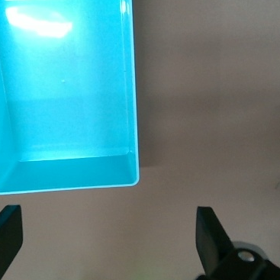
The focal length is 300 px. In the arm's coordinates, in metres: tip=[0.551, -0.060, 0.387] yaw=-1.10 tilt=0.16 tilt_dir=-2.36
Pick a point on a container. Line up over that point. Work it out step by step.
Container: pixel (60, 78)
Where the gripper would land: (111, 94)
Gap right in the picture ~ -0.090 m
Gap up in the picture ~ 0.033 m
Picture right, in the arm's axes = (cos(yaw), sin(yaw)) = (cos(-1.10), sin(-1.10)) = (0.454, -0.891)
Picture up, in the arm's axes = (-sin(yaw), cos(yaw)) = (0.891, 0.454)
Move = gap right * picture right + gap up * picture up = -0.090 * (0.454, -0.891) + 0.033 * (0.891, 0.454) = (-0.011, 0.095) m
Goal = tip + move = (0.551, -0.060) + (-0.011, 0.095) = (0.540, 0.035) m
Distance to move = sqrt((-0.011)**2 + 0.095**2) = 0.096 m
Already lined up (within 0.02 m)? 0.096 >= 0.02, so no
